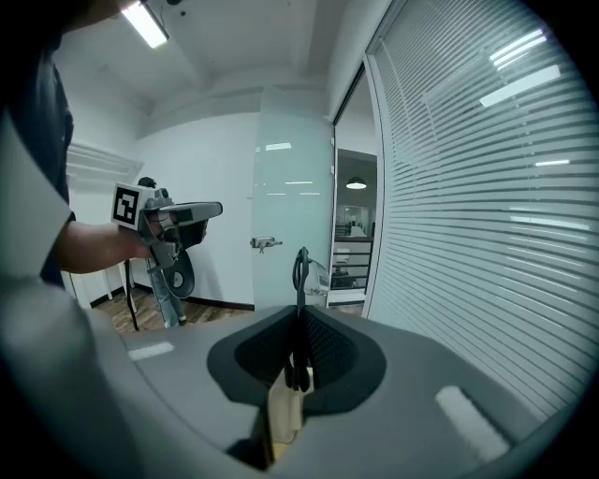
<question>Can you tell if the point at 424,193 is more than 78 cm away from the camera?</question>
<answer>no</answer>
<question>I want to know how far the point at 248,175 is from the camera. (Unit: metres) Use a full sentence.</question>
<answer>Along the camera's viewing axis, the point at 248,175 is 1.455 m out.</answer>
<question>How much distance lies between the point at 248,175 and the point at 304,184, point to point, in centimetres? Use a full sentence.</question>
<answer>Going straight from the point at 248,175 to the point at 304,184 covers 70.8 cm.</answer>
